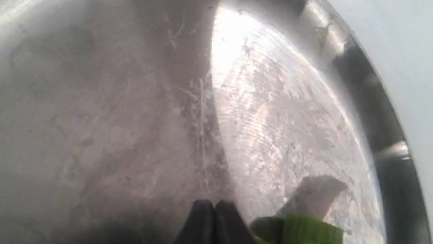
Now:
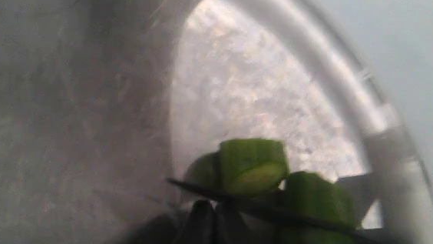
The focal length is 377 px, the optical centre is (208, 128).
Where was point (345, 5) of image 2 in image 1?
[407, 53]
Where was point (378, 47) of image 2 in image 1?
[425, 94]
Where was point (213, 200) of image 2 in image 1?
moved
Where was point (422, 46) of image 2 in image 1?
out of view
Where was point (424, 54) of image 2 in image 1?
out of view
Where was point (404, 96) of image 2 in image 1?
out of view
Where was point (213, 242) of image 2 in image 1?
on the gripper
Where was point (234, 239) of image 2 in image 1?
on the gripper
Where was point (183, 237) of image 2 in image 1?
on the gripper
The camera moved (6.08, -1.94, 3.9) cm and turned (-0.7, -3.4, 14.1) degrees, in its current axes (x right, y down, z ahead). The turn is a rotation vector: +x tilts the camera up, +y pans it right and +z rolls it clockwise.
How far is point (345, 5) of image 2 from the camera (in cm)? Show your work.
Match in image 1: (407, 53)
Lens distortion: small
Without the rotation = (407, 53) rotated by (0.7, 3.4, -14.1) degrees = (411, -5)
Parallax in x = 411 - 345 = 66 px
Pixels from centre = 411 - 208 = 203 px
Depth = (focal length * move right - pixels from centre * move ahead) / parallax = (377 * 6.08 - 203 * 3.9) / 66 = (2292.16 - 791.7) / 66 = 1500.46 / 66 = 22.7 cm
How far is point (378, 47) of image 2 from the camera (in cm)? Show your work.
Match in image 1: (425, 94)
Lens distortion: small
Without the rotation = (425, 94) rotated by (0.7, 3.4, -14.1) degrees = (440, 31)
Parallax in x = 440 - 378 = 62 px
Pixels from centre = 440 - 208 = 232 px
Depth = (focal length * move right - pixels from centre * move ahead) / parallax = (377 * 6.08 - 232 * 3.9) / 62 = (2292.16 - 904.8) / 62 = 1387.36 / 62 = 22.4 cm
